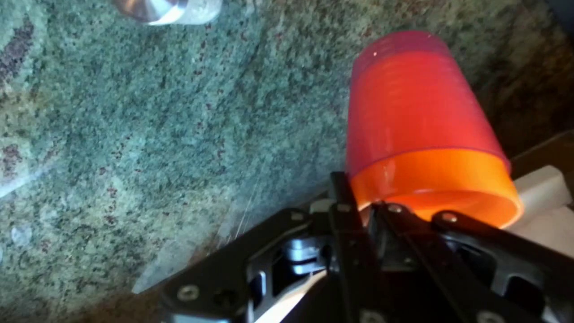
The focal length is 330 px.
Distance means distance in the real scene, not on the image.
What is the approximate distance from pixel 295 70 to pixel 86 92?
19.5 centimetres

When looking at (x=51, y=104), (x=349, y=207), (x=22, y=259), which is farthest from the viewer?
(x=22, y=259)

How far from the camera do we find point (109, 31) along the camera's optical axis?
282 millimetres

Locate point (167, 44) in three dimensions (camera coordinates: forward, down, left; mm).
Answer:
(283, -102, 105)

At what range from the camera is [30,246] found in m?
0.383

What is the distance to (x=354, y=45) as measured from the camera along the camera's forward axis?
0.270 meters

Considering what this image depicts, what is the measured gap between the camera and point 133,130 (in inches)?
12.44

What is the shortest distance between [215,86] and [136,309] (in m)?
0.302

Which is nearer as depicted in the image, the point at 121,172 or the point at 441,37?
the point at 441,37

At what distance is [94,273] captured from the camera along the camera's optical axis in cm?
39.1

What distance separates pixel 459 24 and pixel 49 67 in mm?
354

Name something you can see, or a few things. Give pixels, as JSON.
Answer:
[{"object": "tilted purple cup", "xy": [412, 102]}]

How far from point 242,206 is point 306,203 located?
6.6cm

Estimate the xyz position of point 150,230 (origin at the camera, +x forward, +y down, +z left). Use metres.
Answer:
(0.360, 0.074, 0.153)

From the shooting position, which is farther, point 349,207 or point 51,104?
point 51,104

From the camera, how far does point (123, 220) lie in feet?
1.175

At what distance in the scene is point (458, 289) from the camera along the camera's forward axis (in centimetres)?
7.8

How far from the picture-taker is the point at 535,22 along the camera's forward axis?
253 millimetres
